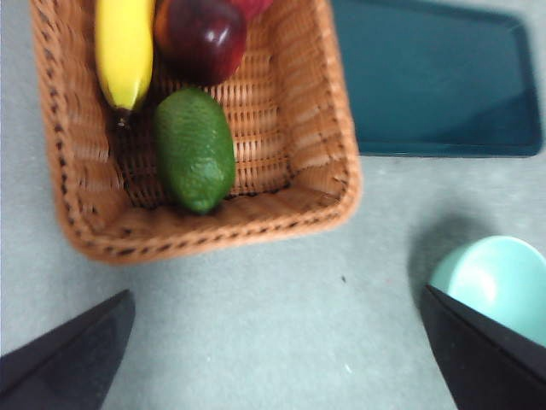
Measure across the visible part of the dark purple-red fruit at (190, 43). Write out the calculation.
Physical size ~ 6.1 cm
Edge pixels: (156, 43), (245, 43)
Size in pixels = 245 - 156 = 89 px
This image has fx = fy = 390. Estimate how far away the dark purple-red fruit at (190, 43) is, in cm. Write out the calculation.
Depth = focal length * physical size / size in pixels = 390 * 6.1 / 89 = 26.7 cm
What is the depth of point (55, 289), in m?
0.27
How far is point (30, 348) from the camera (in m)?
0.09
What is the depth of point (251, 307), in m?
0.31
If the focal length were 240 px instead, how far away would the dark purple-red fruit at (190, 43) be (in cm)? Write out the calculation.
Depth = focal length * physical size / size in pixels = 240 * 6.1 / 89 = 16.4 cm
